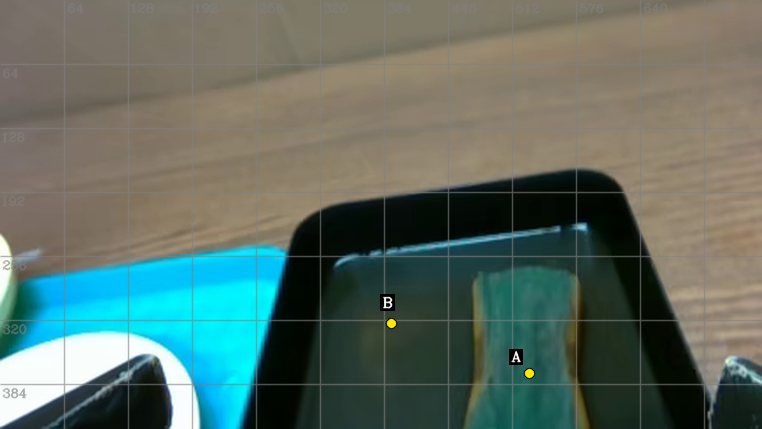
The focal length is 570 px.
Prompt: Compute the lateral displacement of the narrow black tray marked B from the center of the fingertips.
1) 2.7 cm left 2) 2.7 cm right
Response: 1)

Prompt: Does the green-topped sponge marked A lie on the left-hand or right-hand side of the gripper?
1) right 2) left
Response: 1)

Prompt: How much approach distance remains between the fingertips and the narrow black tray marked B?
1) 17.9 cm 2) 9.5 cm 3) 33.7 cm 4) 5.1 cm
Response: 1)

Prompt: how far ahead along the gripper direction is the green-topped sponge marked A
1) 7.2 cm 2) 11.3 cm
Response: 2)

